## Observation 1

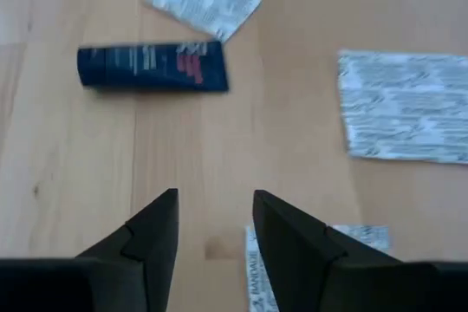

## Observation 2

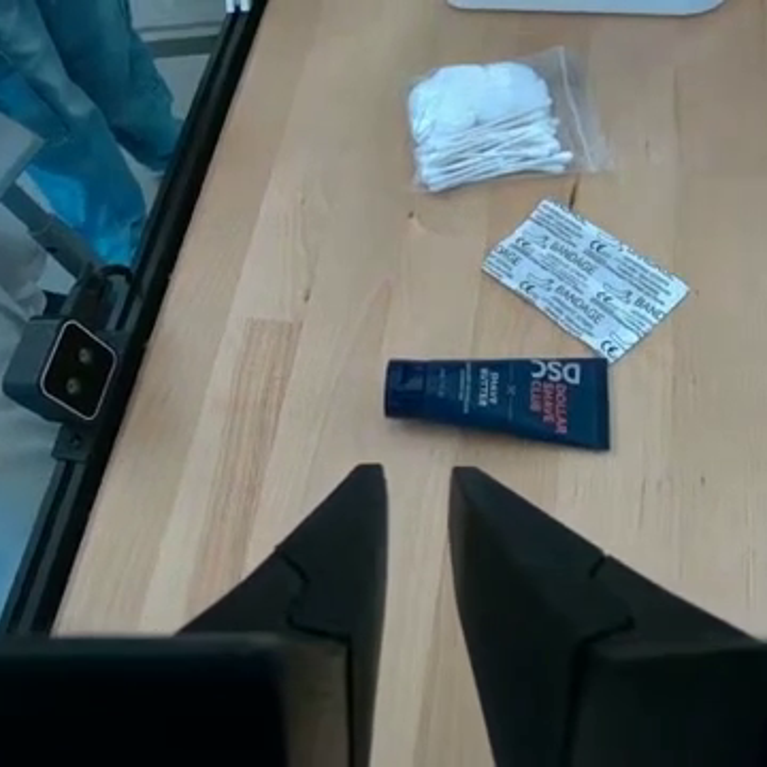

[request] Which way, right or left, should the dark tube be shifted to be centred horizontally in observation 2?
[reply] Left.
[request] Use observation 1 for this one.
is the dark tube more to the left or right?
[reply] Left.
